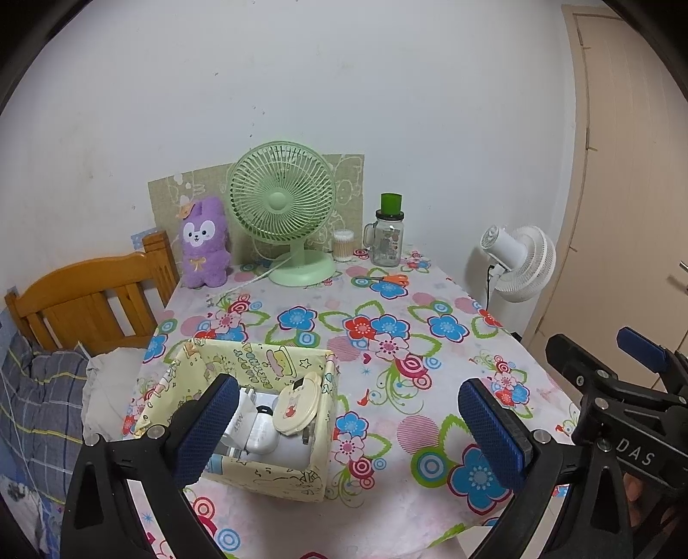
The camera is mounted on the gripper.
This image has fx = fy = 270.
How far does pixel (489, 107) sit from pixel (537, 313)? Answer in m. 1.090
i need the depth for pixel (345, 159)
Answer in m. 0.633
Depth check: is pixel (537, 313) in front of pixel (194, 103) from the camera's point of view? Nope.
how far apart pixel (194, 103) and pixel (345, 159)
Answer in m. 0.438
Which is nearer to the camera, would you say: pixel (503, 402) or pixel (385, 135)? pixel (503, 402)
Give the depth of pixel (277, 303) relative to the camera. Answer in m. 0.540
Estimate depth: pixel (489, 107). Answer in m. 0.614
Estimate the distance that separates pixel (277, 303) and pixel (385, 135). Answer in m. 0.528
